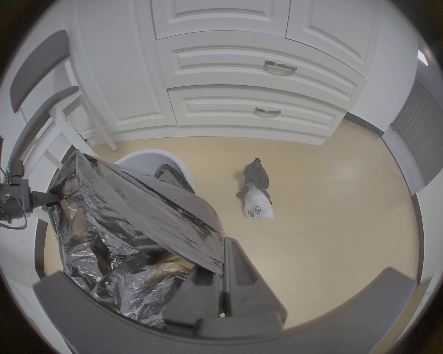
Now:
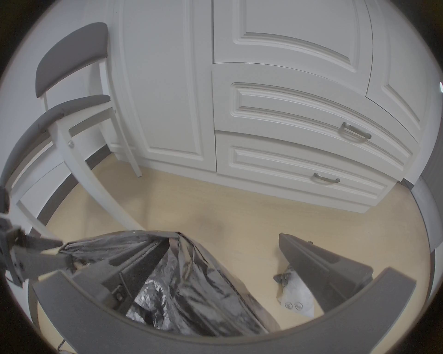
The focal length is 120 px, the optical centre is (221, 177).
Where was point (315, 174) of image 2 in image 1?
[257, 109]
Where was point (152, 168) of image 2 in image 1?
[125, 140]
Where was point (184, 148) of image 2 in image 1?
[147, 110]
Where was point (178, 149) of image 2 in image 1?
[142, 113]
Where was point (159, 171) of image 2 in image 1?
[131, 140]
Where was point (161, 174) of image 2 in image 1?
[133, 142]
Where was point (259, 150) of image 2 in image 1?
[205, 97]
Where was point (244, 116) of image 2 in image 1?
[186, 72]
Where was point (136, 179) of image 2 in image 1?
[112, 153]
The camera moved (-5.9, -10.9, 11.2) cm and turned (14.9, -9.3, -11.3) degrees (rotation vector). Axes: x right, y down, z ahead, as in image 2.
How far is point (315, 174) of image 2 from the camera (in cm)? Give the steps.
In image 1: (257, 109)
Lens distortion: too large to triangulate
Depth ≈ 33.9 cm
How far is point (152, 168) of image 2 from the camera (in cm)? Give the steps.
In image 1: (125, 140)
Lens distortion: too large to triangulate
Depth ≈ 62.8 cm
